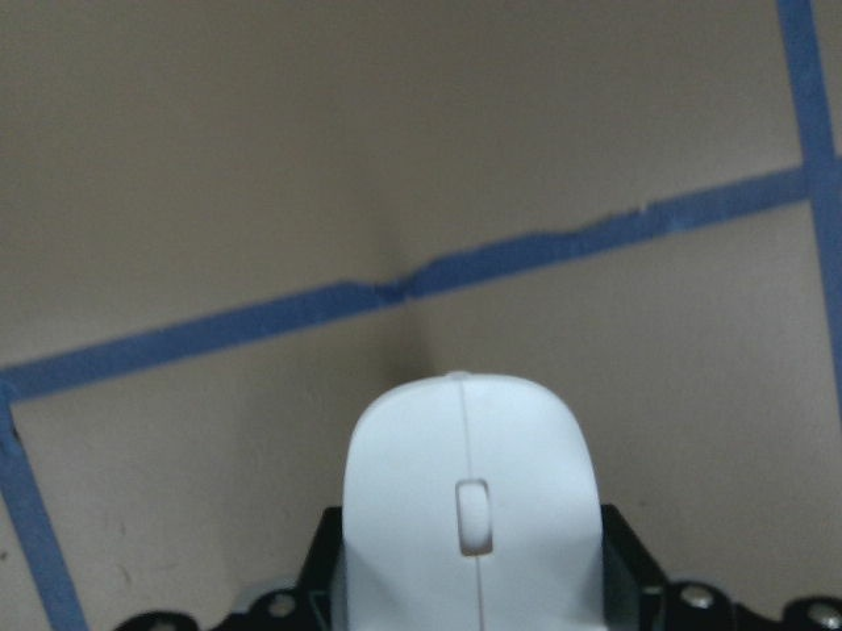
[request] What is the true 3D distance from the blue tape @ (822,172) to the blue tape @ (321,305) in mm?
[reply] It comes to 148 mm.
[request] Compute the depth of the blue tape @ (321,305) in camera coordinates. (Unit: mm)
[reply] The depth is 170 mm.
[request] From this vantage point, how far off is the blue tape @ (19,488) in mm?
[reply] About 170 mm.
